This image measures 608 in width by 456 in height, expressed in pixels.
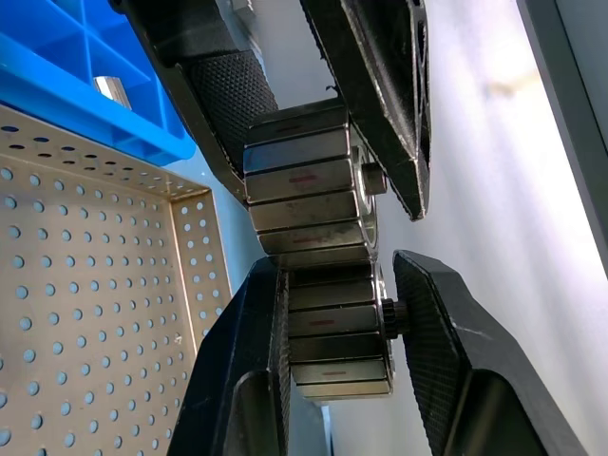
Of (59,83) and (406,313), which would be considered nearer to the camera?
(406,313)

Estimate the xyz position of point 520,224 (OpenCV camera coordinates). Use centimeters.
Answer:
(30.5, -0.7, 51.7)

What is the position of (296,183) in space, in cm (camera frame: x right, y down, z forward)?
(-0.1, -0.9, 7.6)

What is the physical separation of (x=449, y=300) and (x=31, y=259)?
0.650 ft

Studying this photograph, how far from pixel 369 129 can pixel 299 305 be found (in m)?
0.042

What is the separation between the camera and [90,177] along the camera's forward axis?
0.774 ft

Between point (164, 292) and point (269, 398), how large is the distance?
0.800 feet

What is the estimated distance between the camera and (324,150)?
73mm

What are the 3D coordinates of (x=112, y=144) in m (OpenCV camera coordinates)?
(-0.109, -0.049, 0.217)

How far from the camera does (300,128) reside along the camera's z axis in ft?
0.250

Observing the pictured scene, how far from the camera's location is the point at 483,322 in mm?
67

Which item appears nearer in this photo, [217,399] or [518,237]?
[217,399]

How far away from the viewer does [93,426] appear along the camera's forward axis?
0.643 feet

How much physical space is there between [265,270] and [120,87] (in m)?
0.230

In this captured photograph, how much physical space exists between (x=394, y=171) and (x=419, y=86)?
1.7 cm

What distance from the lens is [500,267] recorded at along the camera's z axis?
52.5 centimetres

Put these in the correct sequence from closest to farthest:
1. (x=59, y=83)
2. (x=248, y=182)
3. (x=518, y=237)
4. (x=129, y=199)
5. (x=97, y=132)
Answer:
(x=248, y=182), (x=59, y=83), (x=97, y=132), (x=129, y=199), (x=518, y=237)

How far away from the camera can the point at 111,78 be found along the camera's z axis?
24.8 cm

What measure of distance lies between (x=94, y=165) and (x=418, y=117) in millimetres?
211

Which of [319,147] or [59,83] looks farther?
[59,83]

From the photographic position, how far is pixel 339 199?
75 millimetres

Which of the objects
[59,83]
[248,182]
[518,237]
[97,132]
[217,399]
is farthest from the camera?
[518,237]

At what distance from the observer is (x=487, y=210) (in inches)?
20.83
